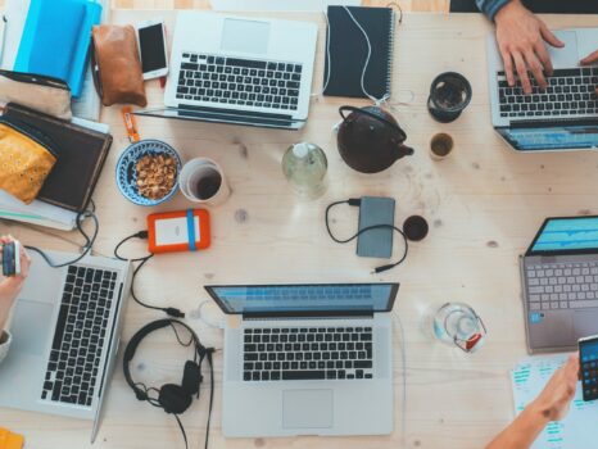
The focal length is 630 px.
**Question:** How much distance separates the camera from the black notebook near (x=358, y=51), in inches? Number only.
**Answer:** 55.2

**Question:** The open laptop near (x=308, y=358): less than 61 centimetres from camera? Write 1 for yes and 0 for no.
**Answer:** 0

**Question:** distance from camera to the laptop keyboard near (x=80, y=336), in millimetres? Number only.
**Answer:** 1278

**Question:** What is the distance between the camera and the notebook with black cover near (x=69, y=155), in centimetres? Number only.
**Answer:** 133.3

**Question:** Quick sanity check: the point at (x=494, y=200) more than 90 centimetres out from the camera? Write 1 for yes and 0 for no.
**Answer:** 1

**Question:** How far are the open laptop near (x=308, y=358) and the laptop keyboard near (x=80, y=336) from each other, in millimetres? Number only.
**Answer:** 467

